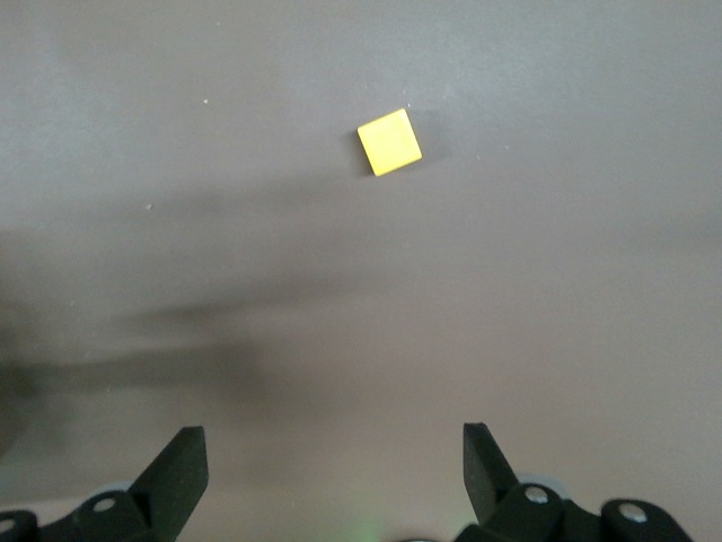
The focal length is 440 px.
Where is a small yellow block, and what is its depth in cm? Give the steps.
Location: (389, 141)
Endpoints: (380, 117), (400, 166)
Span in pixels = sqrt((400 - 380)^2 + (166 - 117)^2) = 53 px
True span: about 5.0 cm
Distance from the camera = focal length * true span / span in pixels = 440 * 5.0 / 53 = 41.5 cm
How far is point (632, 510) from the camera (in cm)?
9.5
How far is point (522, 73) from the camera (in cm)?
44.0
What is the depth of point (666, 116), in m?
0.448
